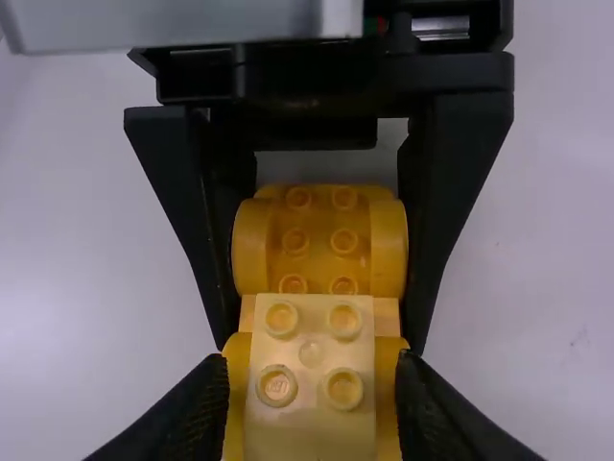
[request] How far back from the lens is point (142, 175)?
[A] 10.3 cm [B] 17.4 cm
[reply] B
[request] Is point (462, 36) at less than 4.9 cm from the camera?
[A] Yes [B] No
[reply] B
[request] which is deeper point (289, 210) or point (586, 302)
[A] point (586, 302) [B] point (289, 210)
[reply] A
[request] how far apart point (586, 302) and point (462, 36)
[A] 10.2 cm [B] 2.5 cm [C] 5.0 cm [D] 20.7 cm
[reply] A
[request] Tell me which of point (279, 207) and point (125, 325) sits nearer to the lens.
[A] point (279, 207) [B] point (125, 325)
[reply] A
